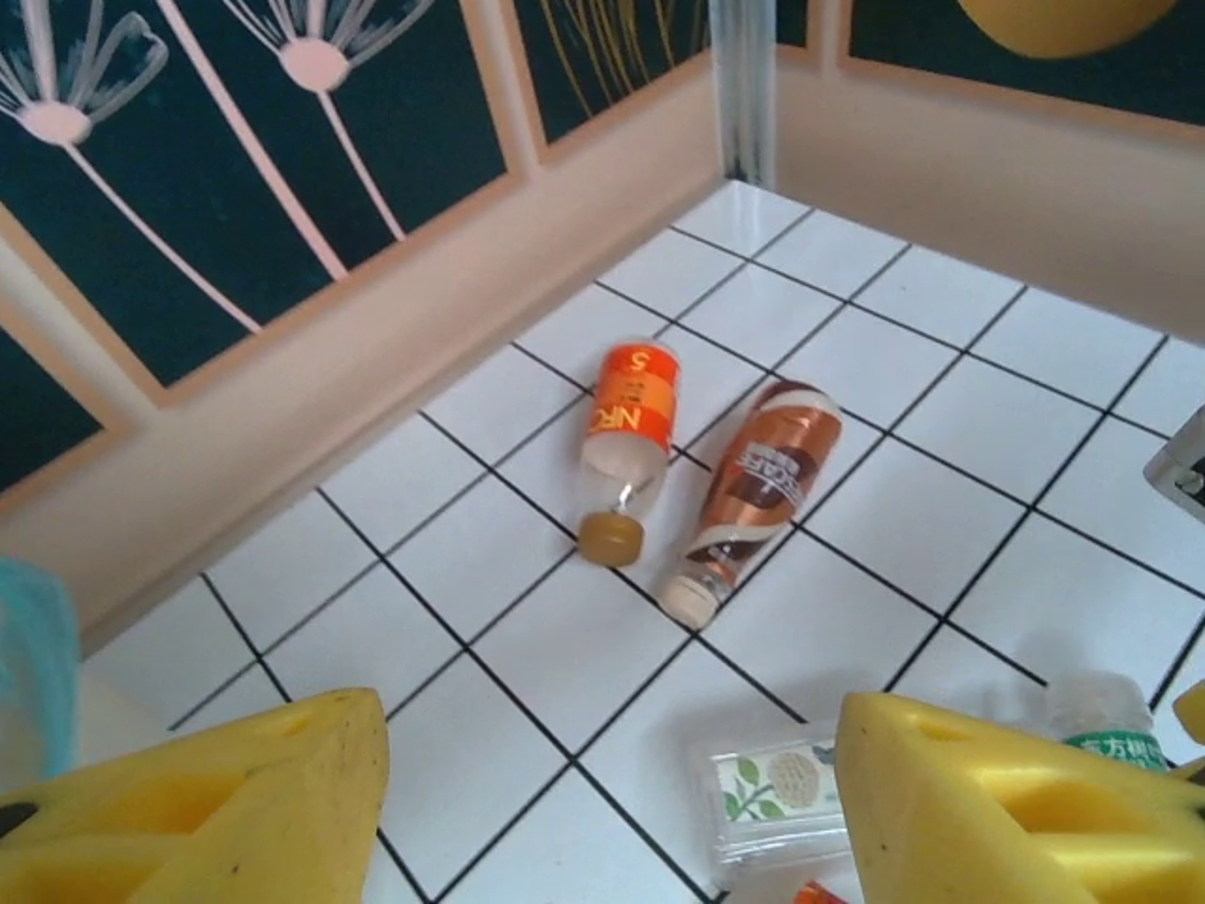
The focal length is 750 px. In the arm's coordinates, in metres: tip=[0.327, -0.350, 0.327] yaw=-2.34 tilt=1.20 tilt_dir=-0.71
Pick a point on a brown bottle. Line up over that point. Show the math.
Brown bottle: at (763, 473)
Going straight down, the gripper lands: below the image
Gap right in the image ≈ 0.056 m
Gap up in the image ≈ 0.251 m
Image right, in the arm's axes = (cos(yaw), sin(yaw)) = (cos(-2.34), sin(-2.34)) = (-0.696, -0.718)
Image up, in the arm's axes = (-sin(yaw), cos(yaw)) = (0.718, -0.696)
Move = gap right × image right + gap up × image up = 0.056 × (-0.696, -0.718) + 0.251 × (0.718, -0.696) = (0.141, -0.215) m
Goal = tip + move = (0.327, -0.350) + (0.141, -0.215) = (0.468, -0.565) m
Distance to move = √(0.141² + (-0.215)²) = 0.257 m
Lined up already (within 0.02 m)? 0.257 ≥ 0.02, so no
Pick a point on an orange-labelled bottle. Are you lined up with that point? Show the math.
Orange-labelled bottle: at (626, 417)
Going straight down, the gripper lands: below the image
Gap right in the image ≈ -0.023 m
Gap up in the image ≈ 0.304 m
Image right, in the arm's axes = (cos(yaw), sin(yaw)) = (cos(-2.34), sin(-2.34)) = (-0.696, -0.718)
Image up, in the arm's axes = (-sin(yaw), cos(yaw)) = (0.718, -0.696)
Move = gap right × image right + gap up × image up = -0.023 × (-0.696, -0.718) + 0.304 × (0.718, -0.696) = (0.234, -0.195) m
Goal = tip + move = (0.327, -0.350) + (0.234, -0.195) = (0.561, -0.545) m
Distance to move = √(0.234² + (-0.195)²) = 0.305 m
Lined up (within 0.02 m)? 0.305 ≥ 0.02, so no
